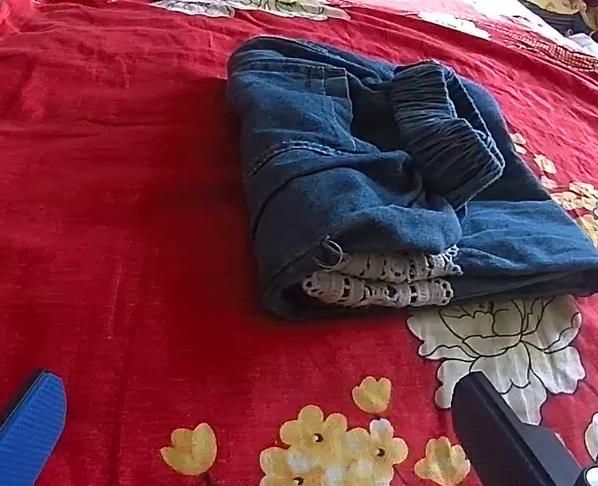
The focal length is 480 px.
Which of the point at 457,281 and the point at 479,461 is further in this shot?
the point at 457,281

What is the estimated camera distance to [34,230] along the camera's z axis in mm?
196

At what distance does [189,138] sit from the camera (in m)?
0.265

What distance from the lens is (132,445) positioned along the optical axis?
147 mm

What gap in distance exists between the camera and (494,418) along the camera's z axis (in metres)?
0.093

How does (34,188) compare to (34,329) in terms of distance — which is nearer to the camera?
(34,329)

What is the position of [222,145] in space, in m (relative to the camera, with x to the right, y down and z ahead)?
(-0.042, -0.054, 0.264)

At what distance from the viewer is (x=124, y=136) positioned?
10.30 inches

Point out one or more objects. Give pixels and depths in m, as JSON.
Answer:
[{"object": "folded pants", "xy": [389, 182], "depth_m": 0.203}]

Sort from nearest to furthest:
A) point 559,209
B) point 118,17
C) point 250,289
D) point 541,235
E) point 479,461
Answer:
1. point 479,461
2. point 250,289
3. point 541,235
4. point 559,209
5. point 118,17

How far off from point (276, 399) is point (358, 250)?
62mm

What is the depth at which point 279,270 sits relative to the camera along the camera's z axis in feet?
0.580

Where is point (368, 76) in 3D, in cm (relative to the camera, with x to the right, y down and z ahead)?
(4.4, -10.2, 28.3)

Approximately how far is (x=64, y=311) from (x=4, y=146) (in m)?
0.130

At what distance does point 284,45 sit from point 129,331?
204 millimetres

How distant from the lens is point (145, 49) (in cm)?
32.0

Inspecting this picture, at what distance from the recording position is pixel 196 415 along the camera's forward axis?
15.9cm
